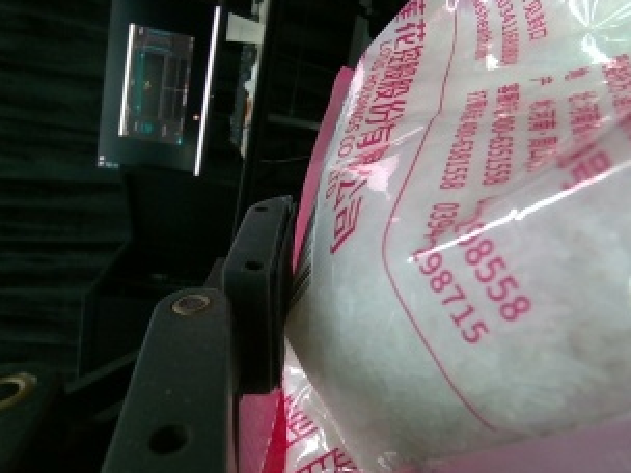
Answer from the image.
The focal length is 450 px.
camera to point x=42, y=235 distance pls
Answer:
~7.2 feet
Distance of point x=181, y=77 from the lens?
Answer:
~5.8 feet
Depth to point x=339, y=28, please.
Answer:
~6.7 feet
